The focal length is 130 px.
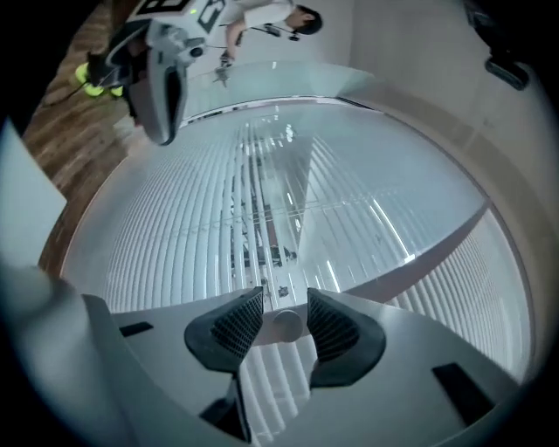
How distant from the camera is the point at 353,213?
0.729 feet

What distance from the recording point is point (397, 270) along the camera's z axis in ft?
0.491

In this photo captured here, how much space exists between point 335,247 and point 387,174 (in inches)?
10.45

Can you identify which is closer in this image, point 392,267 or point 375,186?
point 392,267

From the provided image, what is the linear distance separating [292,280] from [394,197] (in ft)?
0.901

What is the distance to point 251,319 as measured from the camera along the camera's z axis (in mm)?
86

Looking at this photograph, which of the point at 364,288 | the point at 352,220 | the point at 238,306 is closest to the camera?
the point at 238,306

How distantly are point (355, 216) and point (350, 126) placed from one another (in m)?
0.472

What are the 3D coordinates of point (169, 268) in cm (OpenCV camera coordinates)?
(-18.8, 7.9, 17.9)

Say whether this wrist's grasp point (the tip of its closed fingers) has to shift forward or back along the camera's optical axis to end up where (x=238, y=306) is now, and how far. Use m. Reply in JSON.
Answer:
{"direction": "back", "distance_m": 0.033}

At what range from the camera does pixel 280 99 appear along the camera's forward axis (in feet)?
2.289

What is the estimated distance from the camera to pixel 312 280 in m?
0.167

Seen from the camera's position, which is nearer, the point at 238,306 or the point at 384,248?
the point at 238,306

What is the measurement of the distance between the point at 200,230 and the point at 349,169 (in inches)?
13.85

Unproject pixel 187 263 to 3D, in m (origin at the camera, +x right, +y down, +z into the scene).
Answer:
(-0.153, 0.068, 0.186)

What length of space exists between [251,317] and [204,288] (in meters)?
0.118

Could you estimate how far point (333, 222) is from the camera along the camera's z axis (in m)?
0.216

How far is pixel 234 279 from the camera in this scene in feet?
0.573

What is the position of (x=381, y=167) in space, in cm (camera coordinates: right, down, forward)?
(27.2, -14.8, 29.0)

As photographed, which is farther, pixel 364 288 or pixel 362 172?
pixel 362 172

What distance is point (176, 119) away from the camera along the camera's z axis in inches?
4.22

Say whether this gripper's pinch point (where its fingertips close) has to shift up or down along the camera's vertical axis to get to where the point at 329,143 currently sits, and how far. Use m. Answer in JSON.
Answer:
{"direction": "up", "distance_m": 0.292}

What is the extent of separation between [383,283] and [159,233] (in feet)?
1.338

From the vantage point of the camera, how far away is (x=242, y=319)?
75 millimetres

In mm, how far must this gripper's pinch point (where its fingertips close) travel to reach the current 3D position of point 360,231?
172

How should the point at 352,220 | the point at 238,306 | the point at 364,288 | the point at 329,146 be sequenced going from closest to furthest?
the point at 238,306 → the point at 364,288 → the point at 352,220 → the point at 329,146

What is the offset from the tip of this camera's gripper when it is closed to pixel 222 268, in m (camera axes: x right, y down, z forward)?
(-0.080, 0.017, 0.076)
